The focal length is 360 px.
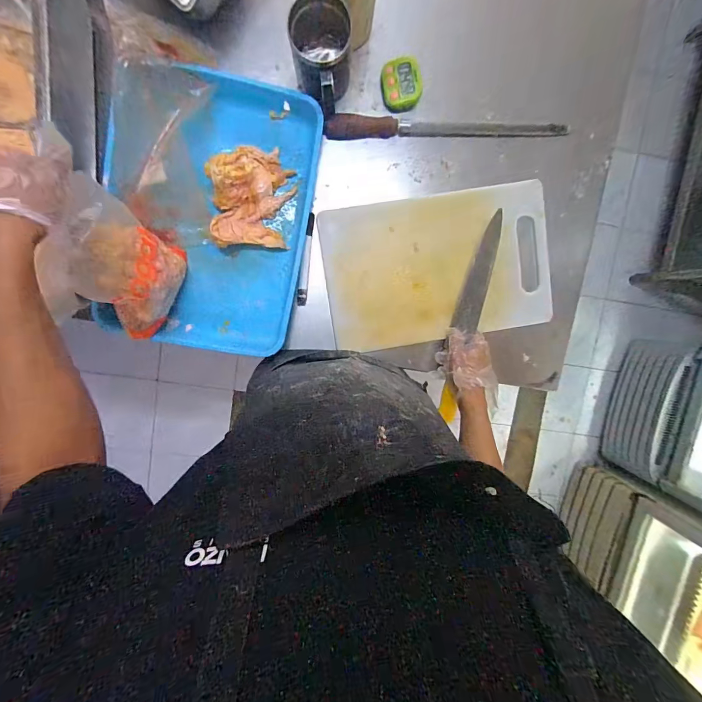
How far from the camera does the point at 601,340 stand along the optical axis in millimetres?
1514

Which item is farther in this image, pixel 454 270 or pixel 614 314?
pixel 614 314

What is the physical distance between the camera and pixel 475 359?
0.58m

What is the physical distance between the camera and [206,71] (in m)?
0.52

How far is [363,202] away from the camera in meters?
0.61

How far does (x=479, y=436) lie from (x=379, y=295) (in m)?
0.28

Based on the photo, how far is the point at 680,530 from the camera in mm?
1183

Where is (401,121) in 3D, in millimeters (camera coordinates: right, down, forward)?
(83, -381, 592)

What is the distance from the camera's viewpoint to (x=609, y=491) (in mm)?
1388

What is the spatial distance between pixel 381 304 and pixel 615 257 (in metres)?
1.34

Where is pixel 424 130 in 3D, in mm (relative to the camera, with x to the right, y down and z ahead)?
(126, -376, 611)

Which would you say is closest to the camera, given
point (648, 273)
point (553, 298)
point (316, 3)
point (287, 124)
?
point (316, 3)

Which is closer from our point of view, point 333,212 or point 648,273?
point 333,212

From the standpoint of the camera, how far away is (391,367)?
1.939ft

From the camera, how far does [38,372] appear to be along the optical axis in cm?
32.8

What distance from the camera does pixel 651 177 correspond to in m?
1.37

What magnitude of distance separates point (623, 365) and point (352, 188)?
1.42 m

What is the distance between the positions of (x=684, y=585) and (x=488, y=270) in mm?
1381

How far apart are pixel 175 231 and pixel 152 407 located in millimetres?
1045

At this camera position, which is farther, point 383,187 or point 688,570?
point 688,570

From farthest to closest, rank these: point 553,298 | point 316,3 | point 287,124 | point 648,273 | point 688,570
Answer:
point 648,273, point 688,570, point 553,298, point 287,124, point 316,3

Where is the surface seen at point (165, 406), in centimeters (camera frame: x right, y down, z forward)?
(-74.0, 22.2, 142.5)

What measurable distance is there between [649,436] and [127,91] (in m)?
1.78
